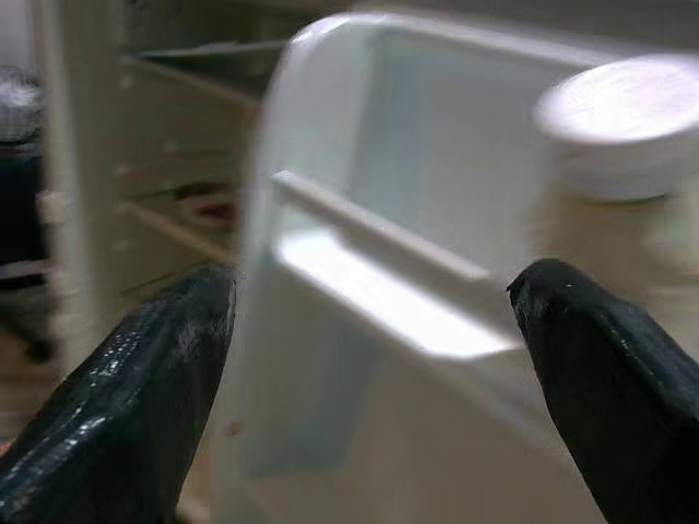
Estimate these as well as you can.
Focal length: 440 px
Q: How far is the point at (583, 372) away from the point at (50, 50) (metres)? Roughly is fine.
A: 0.66 m
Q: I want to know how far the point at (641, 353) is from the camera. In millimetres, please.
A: 64 mm
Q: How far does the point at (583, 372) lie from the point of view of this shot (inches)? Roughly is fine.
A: 3 in
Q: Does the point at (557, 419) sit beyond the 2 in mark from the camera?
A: Yes
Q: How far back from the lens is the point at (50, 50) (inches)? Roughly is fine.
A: 21 in
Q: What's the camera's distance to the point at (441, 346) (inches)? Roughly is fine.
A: 7 in
